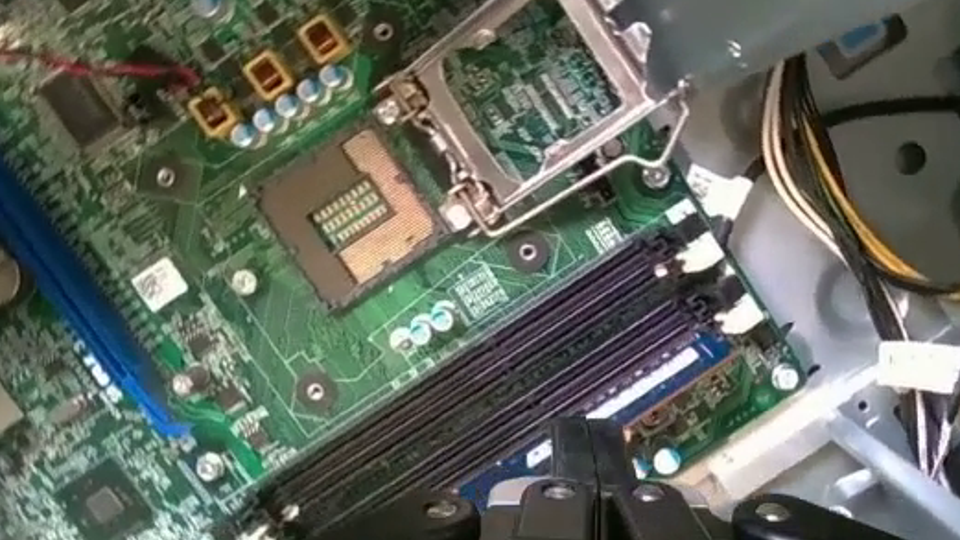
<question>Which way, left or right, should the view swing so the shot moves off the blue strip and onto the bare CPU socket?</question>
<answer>Left</answer>
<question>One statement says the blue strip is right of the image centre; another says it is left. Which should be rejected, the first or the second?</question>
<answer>The second</answer>
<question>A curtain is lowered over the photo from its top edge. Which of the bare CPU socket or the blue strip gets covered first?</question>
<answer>The bare CPU socket</answer>
